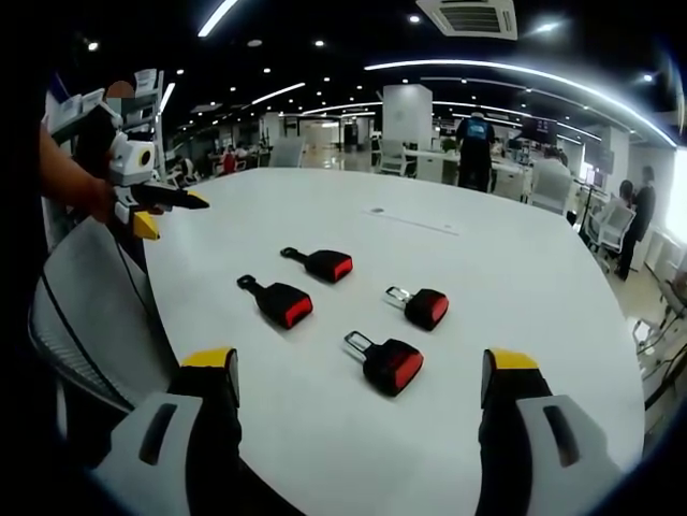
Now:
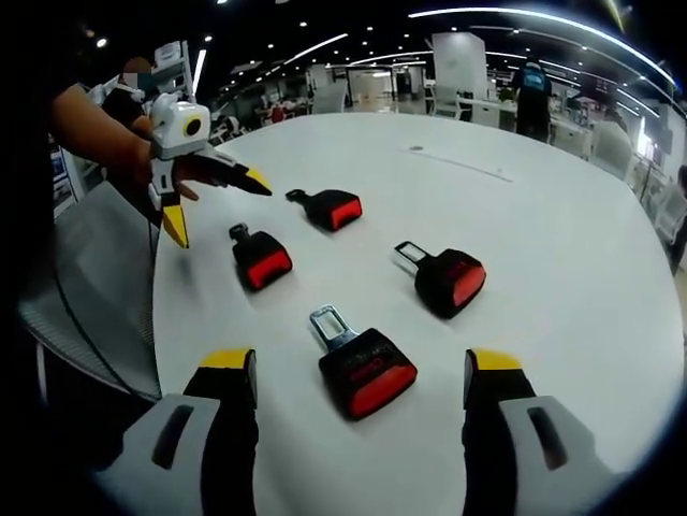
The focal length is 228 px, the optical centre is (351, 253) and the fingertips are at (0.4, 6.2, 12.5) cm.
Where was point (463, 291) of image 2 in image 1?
[437, 313]
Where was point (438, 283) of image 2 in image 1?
[422, 308]
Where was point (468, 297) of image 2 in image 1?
[440, 316]
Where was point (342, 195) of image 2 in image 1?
[336, 254]
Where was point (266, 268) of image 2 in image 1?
[296, 311]
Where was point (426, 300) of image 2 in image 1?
[414, 321]
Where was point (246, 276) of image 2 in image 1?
[281, 319]
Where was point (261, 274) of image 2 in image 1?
[292, 316]
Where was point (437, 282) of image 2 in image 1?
[421, 308]
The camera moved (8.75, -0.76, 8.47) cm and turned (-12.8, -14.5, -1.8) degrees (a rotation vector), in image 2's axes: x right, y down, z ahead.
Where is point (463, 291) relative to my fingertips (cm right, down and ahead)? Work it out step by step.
Match in image 1: (437, 313)
Lens distortion: small
Without the rotation = (437, 313) rotated by (12.8, 14.5, 1.8) degrees = (505, 269)
Shift in x = 505 - 463 = 42 px
Pixels from centre = 505 - 351 = 154 px
Depth = (focal length × move right - pixels from centre × move ahead) / shift = (228 × 8.75 - 154 × 8.47) / 42 = (1995 - 1304.38) / 42 = 690.62 / 42 = 16.4 cm
Right of the camera ≈ 8.9 cm
Down from the camera ≈ 3.0 cm
From the fingertips = (right, down, depth) - fingertips = (8.9, 3.0, 16.4) - (0.4, 6.2, 12.5) = (8.5, -3.2, 3.9) cm
If I closed now, would that point be between the fingertips? no
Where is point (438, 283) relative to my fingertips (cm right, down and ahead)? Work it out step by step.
Match in image 1: (422, 308)
Lens distortion: small
Without the rotation = (422, 308) rotated by (12.8, 14.5, 1.8) degrees = (488, 262)
Shift in x = 488 - 438 = 50 px
Pixels from centre = 488 - 351 = 137 px
Depth = (focal length × move right - pixels from centre × move ahead) / shift = (228 × 8.75 - 137 × 8.47) / 50 = (1995 - 1160.39) / 50 = 834.61 / 50 = 16.7 cm
Right of the camera ≈ 6.8 cm
Down from the camera ≈ 2.3 cm
From the fingertips = (right, down, depth) - fingertips = (6.8, 2.3, 16.7) - (0.4, 6.2, 12.5) = (6.4, -3.9, 4.2) cm
If I closed now, would that point be between the fingertips? no
